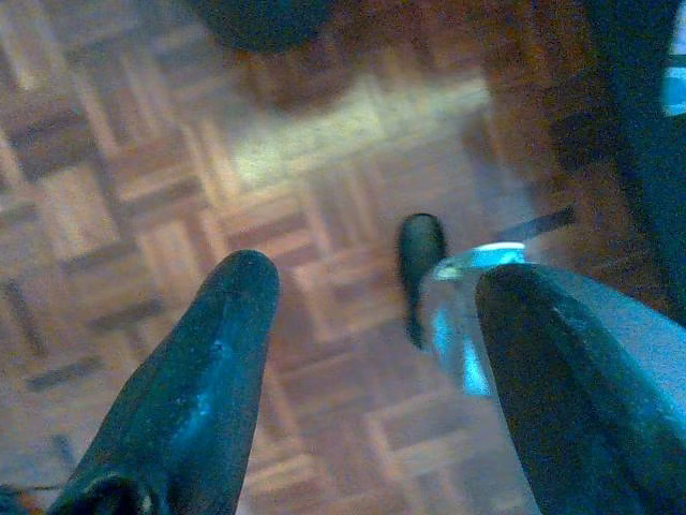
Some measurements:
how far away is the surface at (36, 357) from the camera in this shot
Roughly 68.7 cm.
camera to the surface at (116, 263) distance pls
Roughly 65.8 cm.
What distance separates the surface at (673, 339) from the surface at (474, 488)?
Roughly 73.6 cm.
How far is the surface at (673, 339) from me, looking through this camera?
Roughly 6.0 cm.
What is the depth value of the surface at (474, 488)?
Roughly 68.3 cm.
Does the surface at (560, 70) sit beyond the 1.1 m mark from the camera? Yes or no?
No.
